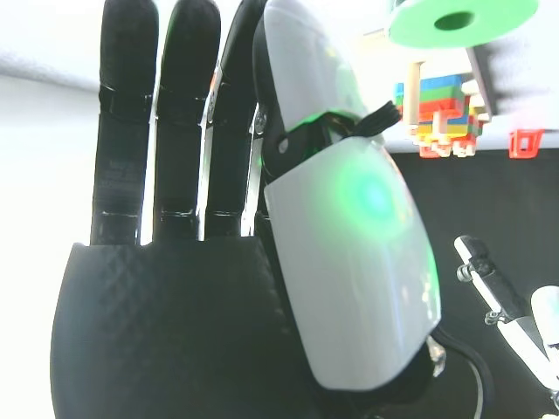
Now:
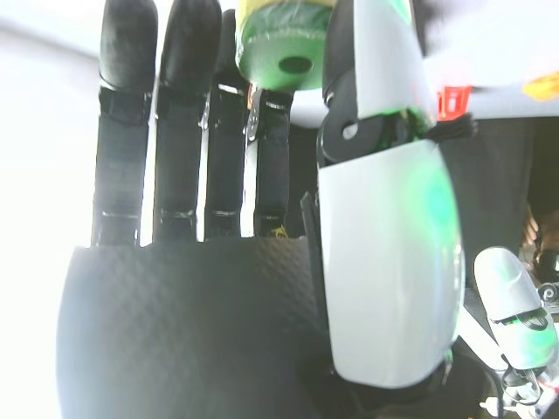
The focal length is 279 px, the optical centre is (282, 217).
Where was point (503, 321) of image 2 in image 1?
[556, 345]
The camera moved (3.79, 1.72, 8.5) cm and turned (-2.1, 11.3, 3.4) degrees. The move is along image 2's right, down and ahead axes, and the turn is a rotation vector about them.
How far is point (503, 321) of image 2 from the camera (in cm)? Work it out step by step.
In image 1: (556, 345)
Lens distortion: too large to triangulate
Estimated depth ≈ 20.1 cm
